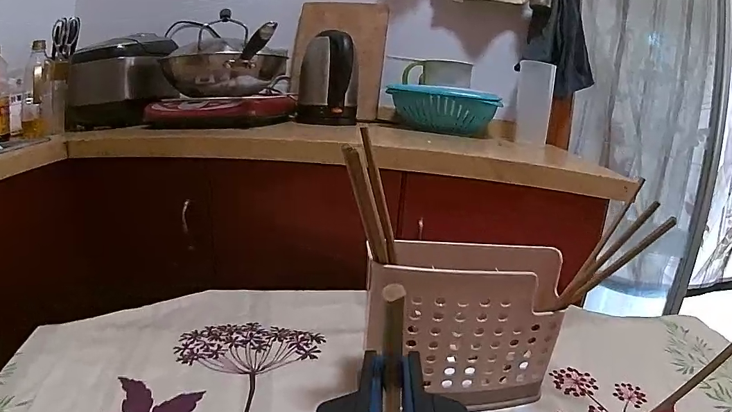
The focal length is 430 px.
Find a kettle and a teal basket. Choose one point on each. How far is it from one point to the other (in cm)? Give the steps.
Kettle: at (329, 70), depth ≈ 89.5 cm
Teal basket: at (448, 111), depth ≈ 93.9 cm
Offset across the image ≈ 28.6 cm
Depth offset = 93.9 - 89.5 = 4.4 cm
Distance = sqrt(offset across the image^2 + depth offset^2) = sqrt(28.6^2 + 4.4^2) = 28.9 cm
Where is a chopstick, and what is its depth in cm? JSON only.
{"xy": [367, 208], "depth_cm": 29.9}
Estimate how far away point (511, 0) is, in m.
0.99
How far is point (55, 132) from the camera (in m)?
0.78
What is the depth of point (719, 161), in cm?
134.1
